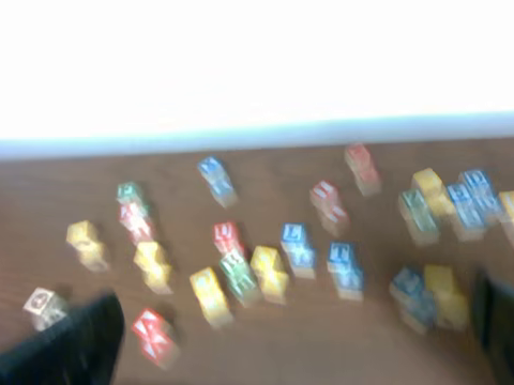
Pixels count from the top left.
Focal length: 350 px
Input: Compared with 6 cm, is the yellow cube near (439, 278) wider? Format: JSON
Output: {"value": false}
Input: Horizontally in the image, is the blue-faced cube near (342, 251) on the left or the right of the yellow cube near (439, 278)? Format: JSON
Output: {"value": "left"}
